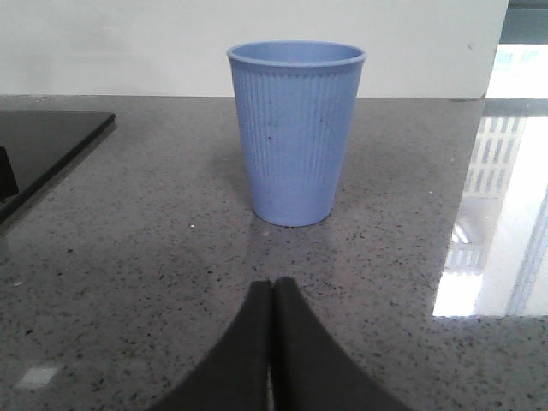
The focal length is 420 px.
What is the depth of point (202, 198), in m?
0.32
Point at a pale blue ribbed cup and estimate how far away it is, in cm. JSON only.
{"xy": [294, 128], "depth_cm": 23.8}
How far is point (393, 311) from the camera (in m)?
0.21
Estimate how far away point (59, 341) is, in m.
0.19
